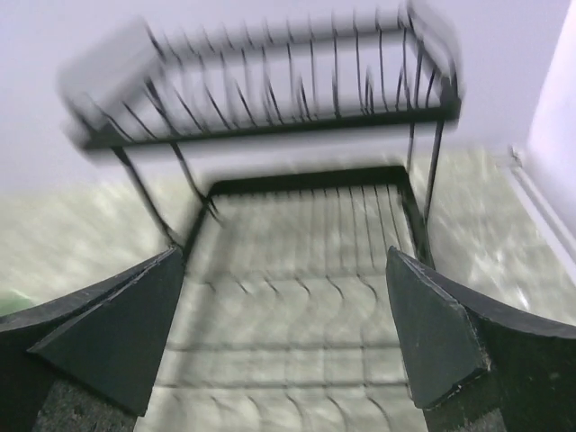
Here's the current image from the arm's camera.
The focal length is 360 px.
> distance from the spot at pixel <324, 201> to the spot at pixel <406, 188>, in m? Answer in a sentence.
The Euclidean distance from the spot at pixel <324, 201> to the spot at pixel <406, 188> measures 0.129 m.
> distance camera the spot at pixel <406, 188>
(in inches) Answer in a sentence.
Measured from the camera, the spot at pixel <406, 188> is 18.6 in away.
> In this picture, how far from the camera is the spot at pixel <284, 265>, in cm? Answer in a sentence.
Measured from the camera, the spot at pixel <284, 265> is 46.3 cm away.
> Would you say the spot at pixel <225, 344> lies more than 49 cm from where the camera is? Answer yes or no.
no
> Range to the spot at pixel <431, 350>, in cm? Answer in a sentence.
The camera sees the spot at pixel <431, 350> at a depth of 9.8 cm.
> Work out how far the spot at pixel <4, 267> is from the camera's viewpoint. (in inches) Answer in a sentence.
The spot at pixel <4, 267> has a depth from the camera of 21.7 in.
